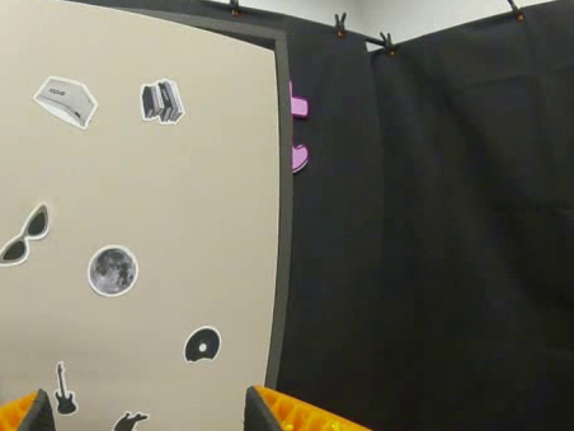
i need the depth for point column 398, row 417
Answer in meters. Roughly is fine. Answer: ~1.2 m.
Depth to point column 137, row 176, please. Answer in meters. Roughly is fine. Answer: ~0.3 m.
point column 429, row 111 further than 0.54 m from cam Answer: Yes.
